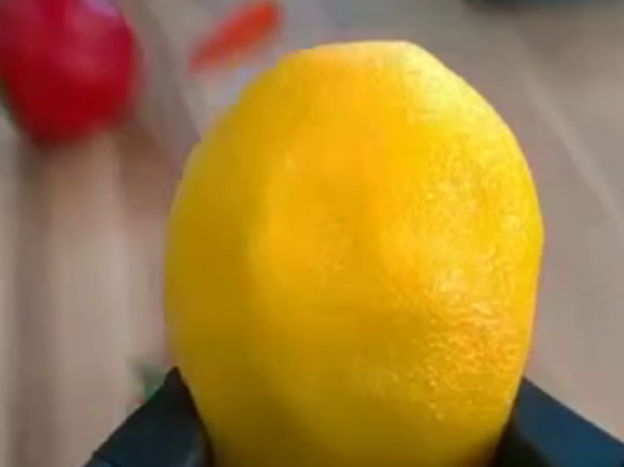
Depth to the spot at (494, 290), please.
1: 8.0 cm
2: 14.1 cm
1: 8.0 cm
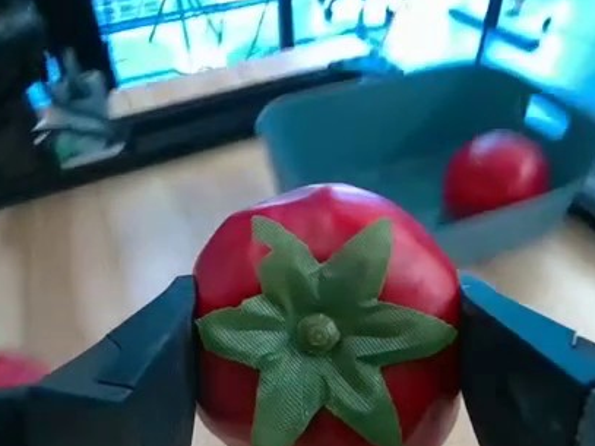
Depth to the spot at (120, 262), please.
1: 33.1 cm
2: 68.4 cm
1: 33.1 cm
